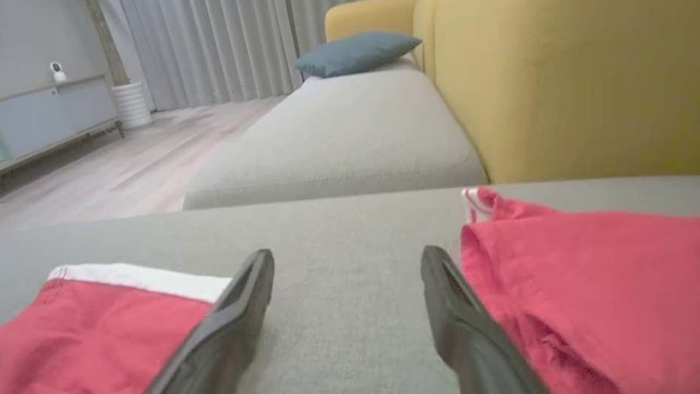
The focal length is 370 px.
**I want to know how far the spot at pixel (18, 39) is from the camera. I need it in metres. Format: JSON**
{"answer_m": 2.545}

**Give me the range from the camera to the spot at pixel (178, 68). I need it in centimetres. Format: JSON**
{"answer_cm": 389.3}

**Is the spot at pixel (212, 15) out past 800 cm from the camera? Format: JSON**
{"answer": false}

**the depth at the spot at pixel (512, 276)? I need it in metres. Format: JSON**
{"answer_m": 0.214}

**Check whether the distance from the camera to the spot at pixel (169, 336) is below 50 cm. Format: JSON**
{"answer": true}

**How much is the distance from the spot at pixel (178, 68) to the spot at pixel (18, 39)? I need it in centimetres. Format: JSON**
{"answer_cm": 147.1}

